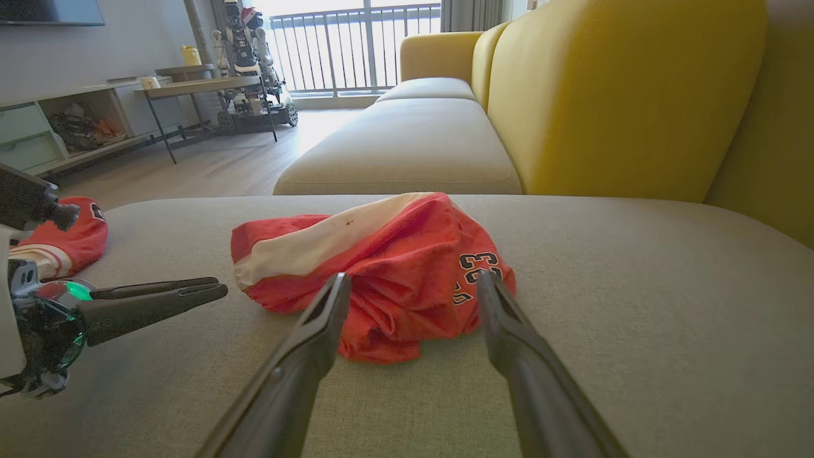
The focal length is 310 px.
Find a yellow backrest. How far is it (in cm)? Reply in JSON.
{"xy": [623, 90], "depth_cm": 50.7}
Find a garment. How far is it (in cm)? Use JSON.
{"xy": [381, 267], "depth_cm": 20.0}
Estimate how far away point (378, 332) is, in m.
0.215
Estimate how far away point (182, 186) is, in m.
1.748
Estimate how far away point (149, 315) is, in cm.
20.2
